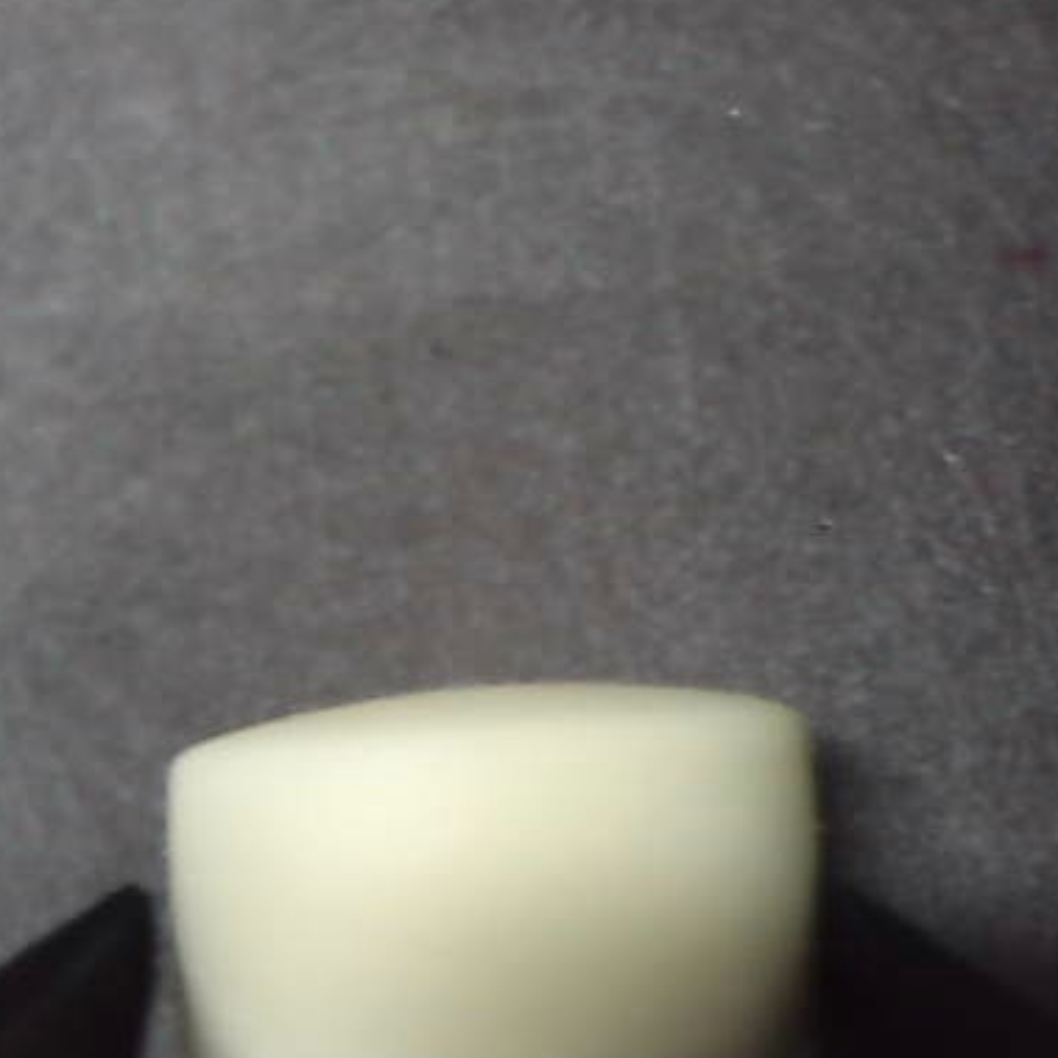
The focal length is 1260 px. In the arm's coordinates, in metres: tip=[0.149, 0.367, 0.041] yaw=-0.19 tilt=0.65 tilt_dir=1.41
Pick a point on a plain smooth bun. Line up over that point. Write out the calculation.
Plain smooth bun: at (495, 911)
Going straight down, the gripper lands at: (484, 926)
Offset right in the picture ≈ 0.001 m
Offset up in the picture ≈ 0.000 m
Picture right, in the arm's axes = (cos(yaw), sin(yaw)) = (cos(-0.19), sin(-0.19)) = (0.982, -0.189)
Picture up, in the arm's axes = (-sin(yaw), cos(yaw)) = (0.189, 0.982)
Move = offset right · picture right + offset up · picture up = 0.001 · (0.982, -0.189) + 0.000 · (0.189, 0.982) = (0.001, 0.000) m
New position = tip + move = (0.149, 0.367) + (0.001, 0.000) = (0.150, 0.367) m
Length of the move = √(0.001² + 0.000²) = 0.001 m
Lined up already (within 0.02 m)? 0.001 < 0.02, so yes
